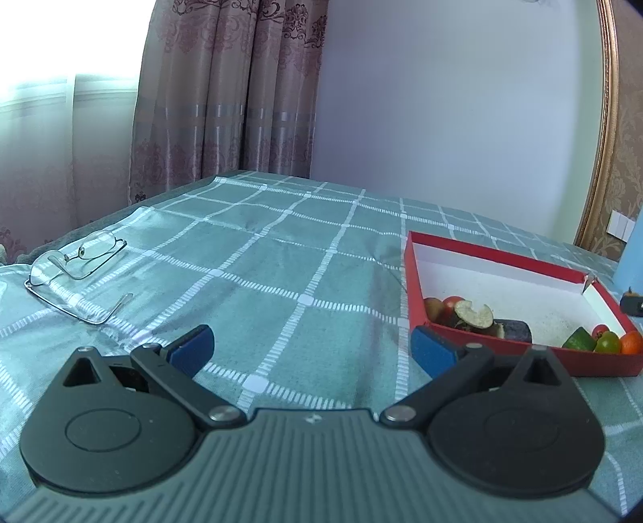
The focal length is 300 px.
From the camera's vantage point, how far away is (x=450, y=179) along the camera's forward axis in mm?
1093

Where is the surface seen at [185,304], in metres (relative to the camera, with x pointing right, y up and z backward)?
(-0.105, -0.039, -0.228)

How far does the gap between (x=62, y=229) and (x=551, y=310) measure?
105.0cm

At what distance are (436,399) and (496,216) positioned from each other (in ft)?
4.00

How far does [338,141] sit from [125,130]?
89.1cm

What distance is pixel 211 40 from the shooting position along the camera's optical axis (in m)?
0.69

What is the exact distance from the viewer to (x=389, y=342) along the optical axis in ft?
0.72

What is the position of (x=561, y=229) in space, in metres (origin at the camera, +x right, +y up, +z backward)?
(0.984, 0.103, -0.886)

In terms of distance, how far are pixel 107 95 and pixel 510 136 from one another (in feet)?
4.53

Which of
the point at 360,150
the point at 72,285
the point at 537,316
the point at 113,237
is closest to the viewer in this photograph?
the point at 72,285

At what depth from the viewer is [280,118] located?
1160mm

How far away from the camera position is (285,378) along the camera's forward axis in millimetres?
177

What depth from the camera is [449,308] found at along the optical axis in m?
0.22

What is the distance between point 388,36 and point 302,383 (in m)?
1.34

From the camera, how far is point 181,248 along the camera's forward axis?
1.027 ft

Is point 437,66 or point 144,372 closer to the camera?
point 144,372

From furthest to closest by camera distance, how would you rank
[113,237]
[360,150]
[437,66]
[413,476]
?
1. [360,150]
2. [437,66]
3. [113,237]
4. [413,476]

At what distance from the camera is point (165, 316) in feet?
0.69

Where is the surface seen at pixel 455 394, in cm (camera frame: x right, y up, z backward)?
(3.8, -3.7, -6.8)

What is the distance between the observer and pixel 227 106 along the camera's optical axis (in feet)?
2.66

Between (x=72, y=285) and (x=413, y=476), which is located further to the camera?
(x=72, y=285)

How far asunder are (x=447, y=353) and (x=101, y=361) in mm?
120
